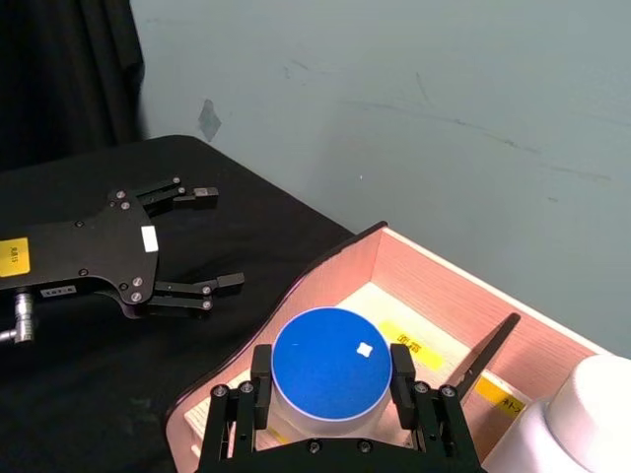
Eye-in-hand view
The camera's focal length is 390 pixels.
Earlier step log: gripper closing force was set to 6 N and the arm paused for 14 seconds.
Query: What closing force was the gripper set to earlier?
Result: The gripper's closing force was set to 6 N.
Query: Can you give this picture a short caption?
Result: Robot gripper at work over a pink box
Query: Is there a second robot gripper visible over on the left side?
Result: Yes, there's another black gripper on the left.
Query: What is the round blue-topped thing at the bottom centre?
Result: A container with a blue lid
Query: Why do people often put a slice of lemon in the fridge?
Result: A slice of lemon can help freshen up unpleasant smells in the fridge.
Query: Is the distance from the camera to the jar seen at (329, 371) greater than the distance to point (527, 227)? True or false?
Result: false
